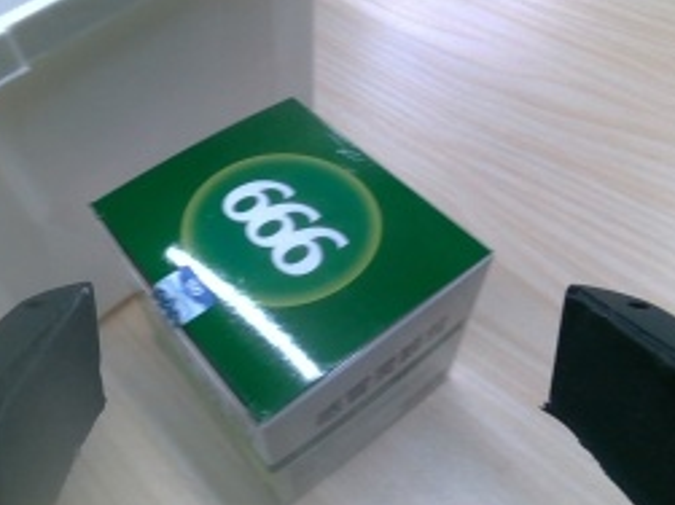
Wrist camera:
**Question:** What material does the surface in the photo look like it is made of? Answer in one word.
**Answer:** Wood

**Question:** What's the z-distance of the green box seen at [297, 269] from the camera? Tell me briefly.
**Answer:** That's 15.0 cm.

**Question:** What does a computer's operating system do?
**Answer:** It manages the computer's hardware and lets other programs run on it.

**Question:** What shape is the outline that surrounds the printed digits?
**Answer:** A circle

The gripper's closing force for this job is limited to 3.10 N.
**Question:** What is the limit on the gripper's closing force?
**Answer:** 3.10 N

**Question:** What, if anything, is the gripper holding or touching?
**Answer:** The gripper isn't holding or touching anything.

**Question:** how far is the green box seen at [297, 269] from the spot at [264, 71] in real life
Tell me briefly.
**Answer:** ~9.5 cm

